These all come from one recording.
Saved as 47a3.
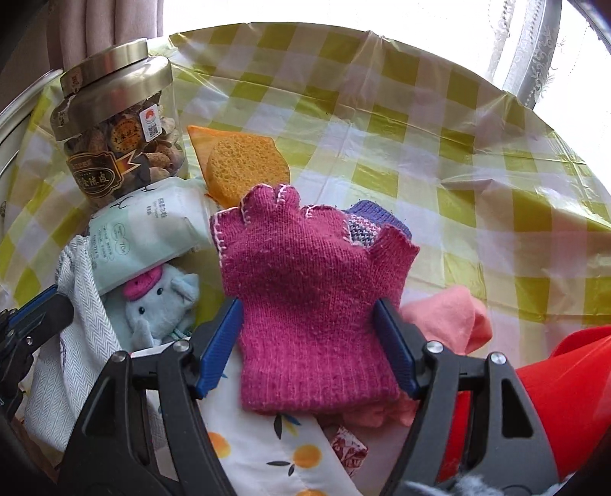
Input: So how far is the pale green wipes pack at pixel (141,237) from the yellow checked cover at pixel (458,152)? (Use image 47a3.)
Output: 39.7 cm.
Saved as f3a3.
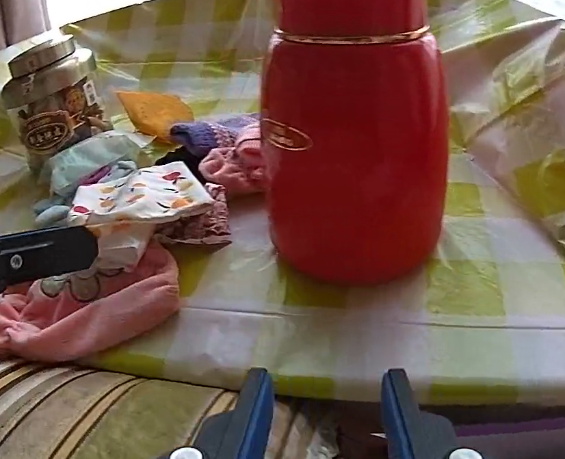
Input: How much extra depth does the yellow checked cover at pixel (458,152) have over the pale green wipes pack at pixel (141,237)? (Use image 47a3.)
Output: 14.9 cm.
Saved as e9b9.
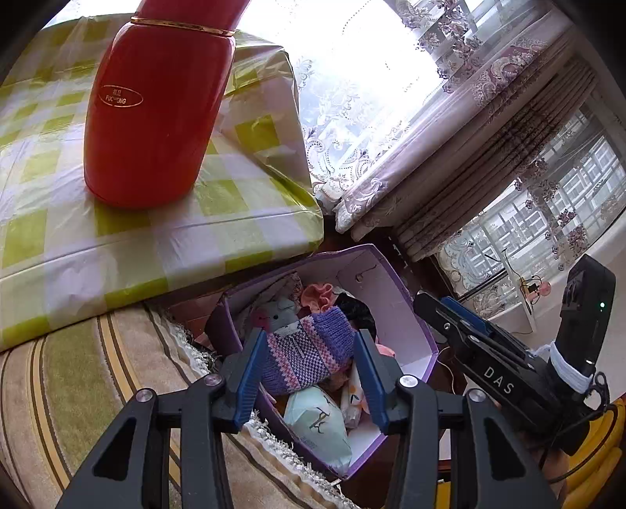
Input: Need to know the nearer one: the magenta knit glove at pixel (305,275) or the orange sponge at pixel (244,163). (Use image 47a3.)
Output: The magenta knit glove.
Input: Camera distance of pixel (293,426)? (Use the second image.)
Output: 22.8 cm.
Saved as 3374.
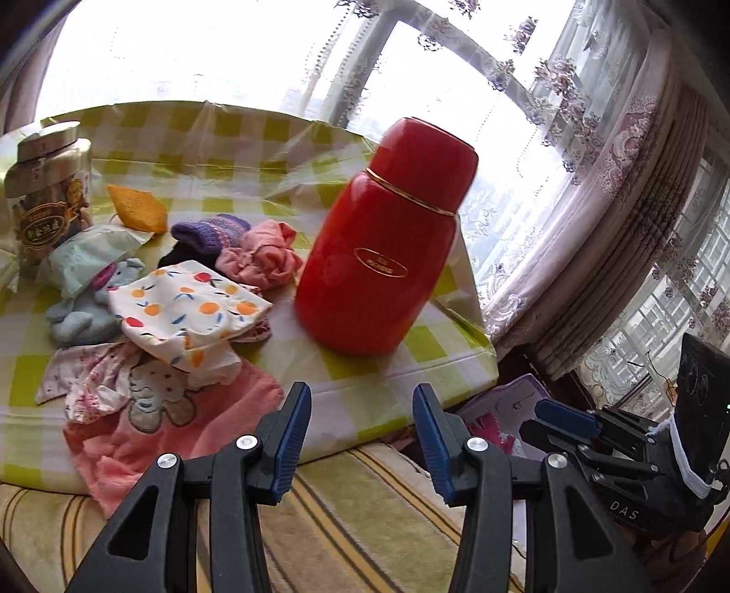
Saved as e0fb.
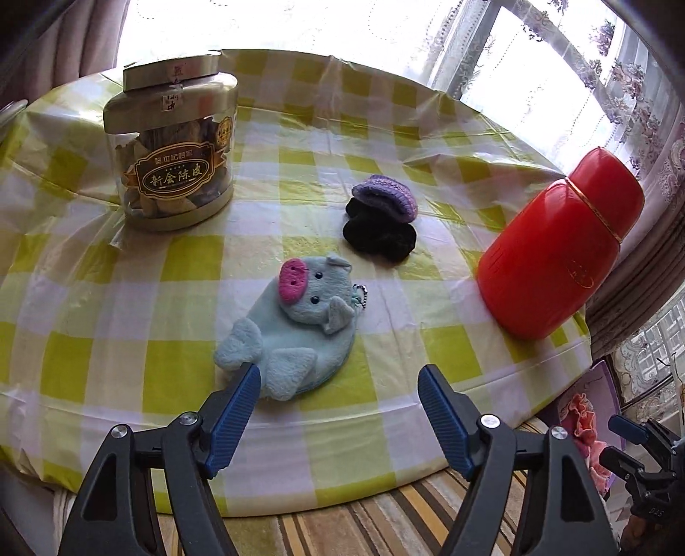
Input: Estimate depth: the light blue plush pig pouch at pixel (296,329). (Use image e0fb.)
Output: 18.8 cm.
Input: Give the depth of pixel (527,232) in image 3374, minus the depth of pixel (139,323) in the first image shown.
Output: 94.0 cm.
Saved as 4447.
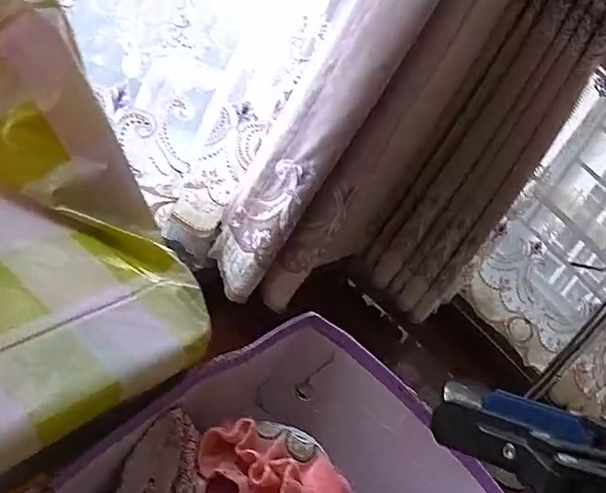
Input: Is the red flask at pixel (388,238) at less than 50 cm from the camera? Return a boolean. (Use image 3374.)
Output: True
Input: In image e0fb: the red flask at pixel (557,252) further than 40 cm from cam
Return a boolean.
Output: False
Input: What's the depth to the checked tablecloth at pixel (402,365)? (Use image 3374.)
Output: 31.3 cm.
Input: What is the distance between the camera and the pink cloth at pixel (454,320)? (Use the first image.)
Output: 11.0 cm.
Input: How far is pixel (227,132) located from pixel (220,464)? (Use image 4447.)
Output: 102.7 cm.
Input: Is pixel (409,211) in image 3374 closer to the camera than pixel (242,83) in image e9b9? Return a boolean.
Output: True
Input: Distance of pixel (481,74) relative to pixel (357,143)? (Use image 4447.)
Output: 66.7 cm.
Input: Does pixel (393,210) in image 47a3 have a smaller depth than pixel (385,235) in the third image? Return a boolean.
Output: True
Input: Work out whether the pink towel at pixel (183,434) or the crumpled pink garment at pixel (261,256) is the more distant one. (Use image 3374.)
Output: The crumpled pink garment.
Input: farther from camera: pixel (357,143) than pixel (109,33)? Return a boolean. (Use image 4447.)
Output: True
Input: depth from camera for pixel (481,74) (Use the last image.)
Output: 161.1 cm.
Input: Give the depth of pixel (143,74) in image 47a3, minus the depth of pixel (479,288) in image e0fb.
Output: -16.6 cm.
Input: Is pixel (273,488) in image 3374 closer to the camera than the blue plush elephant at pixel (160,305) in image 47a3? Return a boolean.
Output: True
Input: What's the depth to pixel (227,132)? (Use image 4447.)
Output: 128.5 cm.
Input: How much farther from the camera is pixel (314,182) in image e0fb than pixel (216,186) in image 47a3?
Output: 15.0 cm.
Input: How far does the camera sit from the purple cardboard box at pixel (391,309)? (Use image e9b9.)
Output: 43.9 cm.
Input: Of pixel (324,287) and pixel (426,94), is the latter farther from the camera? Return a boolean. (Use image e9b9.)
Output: True
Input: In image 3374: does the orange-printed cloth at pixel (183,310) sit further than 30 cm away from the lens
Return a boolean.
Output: False
